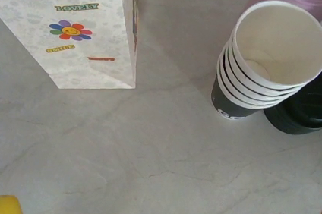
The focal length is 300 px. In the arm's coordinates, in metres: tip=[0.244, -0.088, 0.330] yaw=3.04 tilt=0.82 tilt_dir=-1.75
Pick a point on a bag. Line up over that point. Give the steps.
Bag: at (60, 14)
Going straight down, the gripper lands at: (150, 212)
Gap right in the image ≈ -0.086 m
Gap up in the image ≈ 0.162 m
Image right, in the arm's axes = (cos(yaw), sin(yaw)) = (cos(3.04), sin(3.04)) = (-0.995, 0.101)
Image up, in the arm's axes = (-sin(yaw), cos(yaw)) = (-0.101, -0.995)
Move = gap right × image right + gap up × image up = -0.086 × (-0.995, 0.101) + 0.162 × (-0.101, -0.995) = (0.069, -0.170) m
New position = tip + move = (0.244, -0.088) + (0.069, -0.170) = (0.313, -0.258) m
Length of the move = √(0.069² + (-0.170)²) = 0.183 m
Lined up already (within 0.02 m)? 0.183 ≥ 0.02, so no
